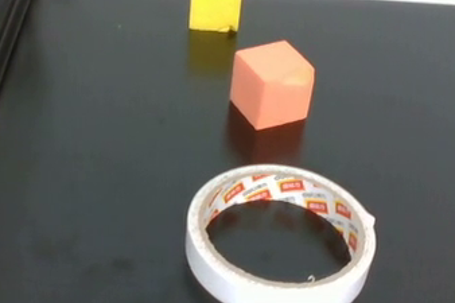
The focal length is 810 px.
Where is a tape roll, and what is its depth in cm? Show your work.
Position in the image: (268, 300)
Edges: (187, 220), (369, 266)
Apparent size = √((369 - 187)² + (266 - 220)²) = 188 px
True size ≈ 9.0 cm
Distance = focal length × true size / apparent size = 810 × 9.0 / 188 = 38.8 cm
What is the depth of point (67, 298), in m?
0.389
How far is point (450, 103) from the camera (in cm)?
53.5
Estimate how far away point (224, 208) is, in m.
0.440
